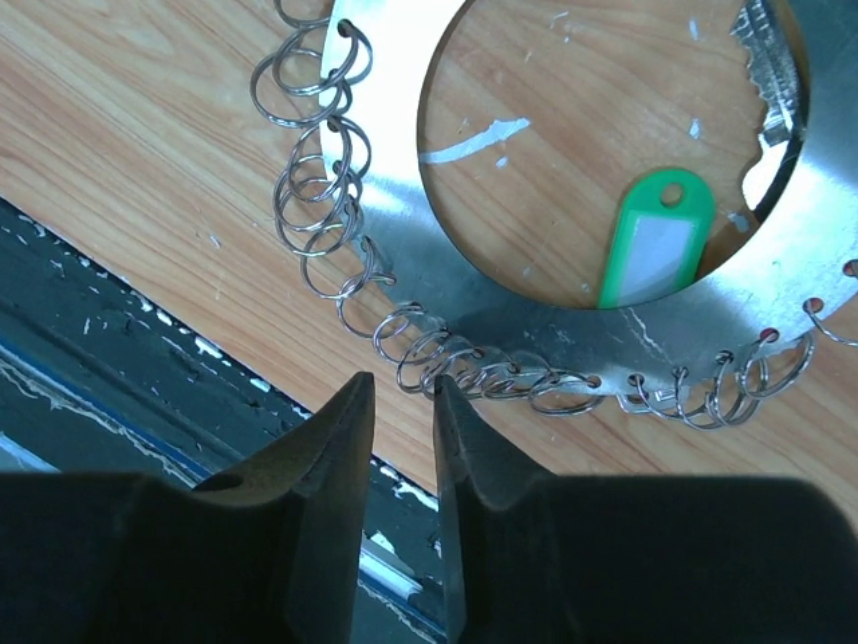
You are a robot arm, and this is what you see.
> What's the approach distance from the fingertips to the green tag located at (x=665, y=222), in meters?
Approximately 0.023 meters.
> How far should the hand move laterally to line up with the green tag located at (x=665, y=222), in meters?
Right: 0.068 meters.
